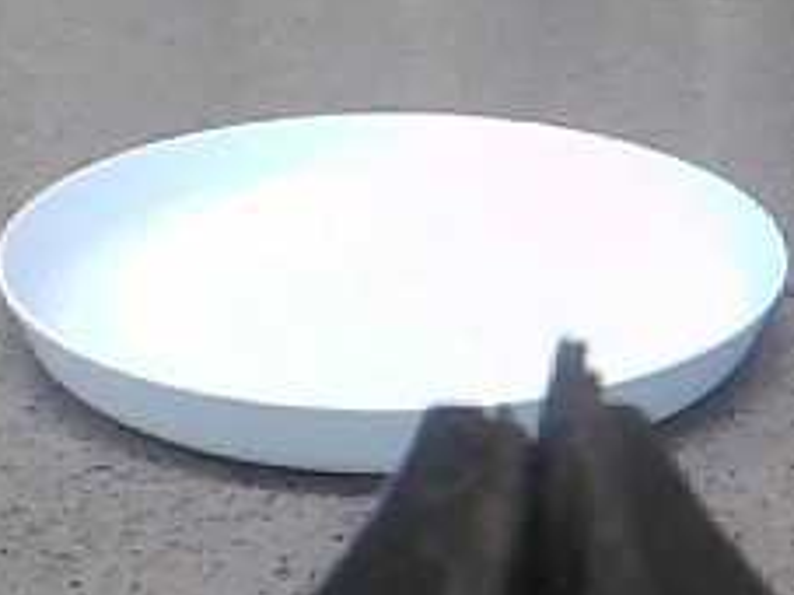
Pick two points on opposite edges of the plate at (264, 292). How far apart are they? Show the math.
Real size: about 17.3 cm
Edges: (1, 292), (778, 292)
Apparent size = 778 - 1 = 777 px
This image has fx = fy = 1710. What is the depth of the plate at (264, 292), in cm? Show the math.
Depth = focal length * real size / apparent size = 1710 * 17.3 / 777 = 38.1 cm
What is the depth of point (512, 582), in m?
0.096
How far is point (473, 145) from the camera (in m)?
0.493
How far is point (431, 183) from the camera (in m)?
0.485
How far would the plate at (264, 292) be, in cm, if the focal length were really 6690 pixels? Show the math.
Depth = focal length * real size / apparent size = 6690 * 17.3 / 777 = 149.0 cm
